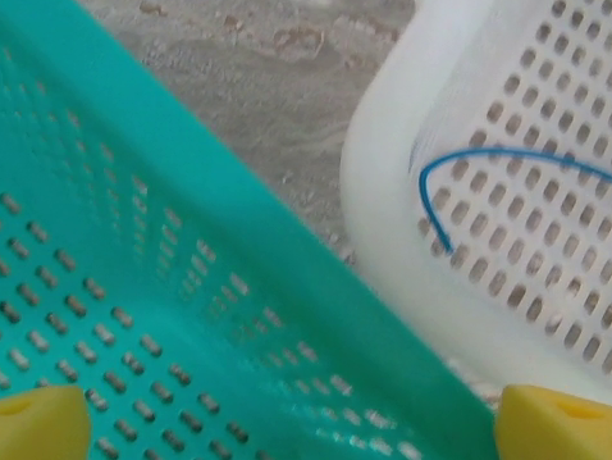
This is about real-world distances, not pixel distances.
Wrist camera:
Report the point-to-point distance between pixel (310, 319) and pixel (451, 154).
136 millimeters
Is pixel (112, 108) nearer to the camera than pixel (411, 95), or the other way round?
pixel (112, 108)
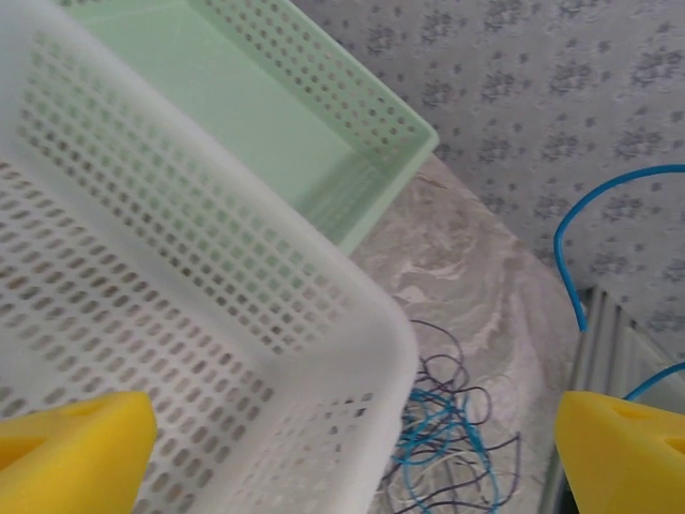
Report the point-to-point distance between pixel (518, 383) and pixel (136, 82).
418 millimeters
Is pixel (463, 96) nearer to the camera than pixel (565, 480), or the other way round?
pixel (565, 480)
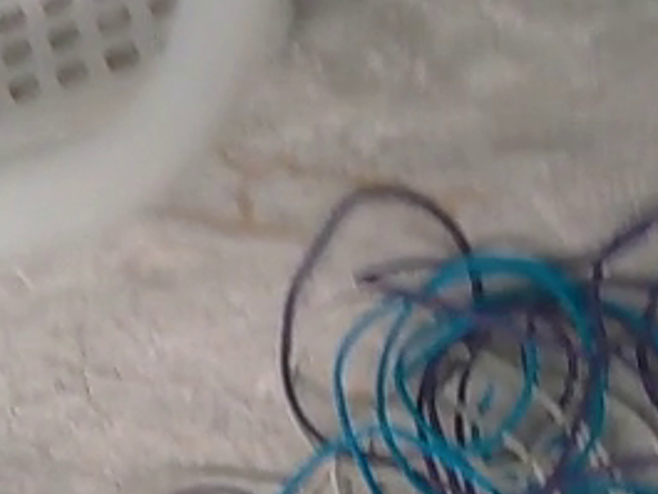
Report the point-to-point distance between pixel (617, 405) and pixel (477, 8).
92 millimeters
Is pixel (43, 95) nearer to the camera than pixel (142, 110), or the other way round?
pixel (142, 110)
